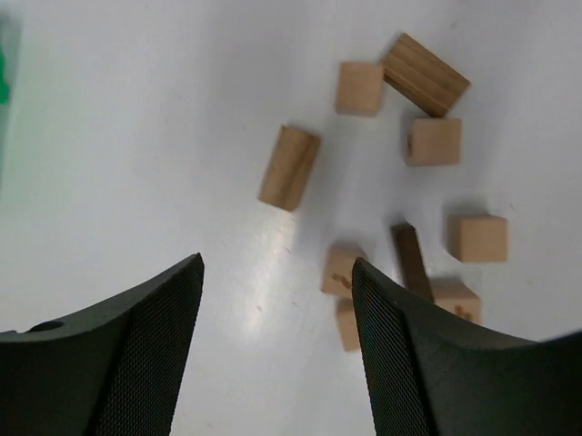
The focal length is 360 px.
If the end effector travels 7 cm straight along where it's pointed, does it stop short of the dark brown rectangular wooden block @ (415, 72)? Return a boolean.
True
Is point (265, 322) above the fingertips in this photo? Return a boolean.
False
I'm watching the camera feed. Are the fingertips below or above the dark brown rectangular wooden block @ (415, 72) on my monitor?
Below
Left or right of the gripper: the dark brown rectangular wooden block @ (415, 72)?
Right
